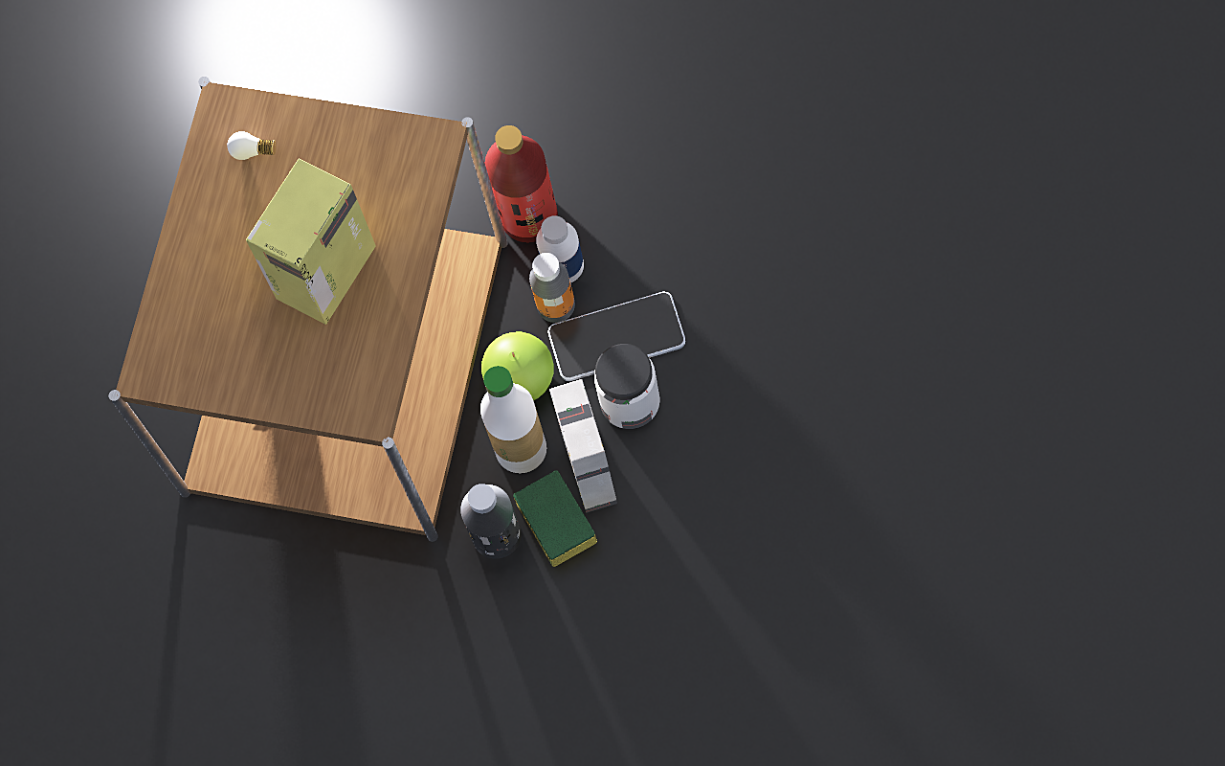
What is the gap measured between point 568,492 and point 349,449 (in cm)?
26.5

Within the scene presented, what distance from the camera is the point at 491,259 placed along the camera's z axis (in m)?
3.166

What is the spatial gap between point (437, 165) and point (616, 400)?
349 millimetres

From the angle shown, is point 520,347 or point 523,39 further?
point 523,39

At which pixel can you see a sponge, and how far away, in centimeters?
(555, 518), 303.0 centimeters

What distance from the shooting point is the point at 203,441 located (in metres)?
3.114

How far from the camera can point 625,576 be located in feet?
9.957

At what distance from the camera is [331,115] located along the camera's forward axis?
289.9 centimetres

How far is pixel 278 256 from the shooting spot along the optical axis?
2.672 metres

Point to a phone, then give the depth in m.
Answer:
[614,327], 3.133 m

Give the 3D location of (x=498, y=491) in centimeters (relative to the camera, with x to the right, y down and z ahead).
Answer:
(-12.7, 12.0, 296.4)

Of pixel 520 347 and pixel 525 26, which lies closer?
pixel 520 347

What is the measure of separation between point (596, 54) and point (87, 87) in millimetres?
631

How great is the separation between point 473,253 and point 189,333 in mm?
459

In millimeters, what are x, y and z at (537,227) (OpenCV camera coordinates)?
(-88, -183, 3154)

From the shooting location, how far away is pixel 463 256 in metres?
3.170

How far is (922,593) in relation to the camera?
300.1 cm

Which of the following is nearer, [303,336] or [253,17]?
[303,336]

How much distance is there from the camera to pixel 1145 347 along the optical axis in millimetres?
3082
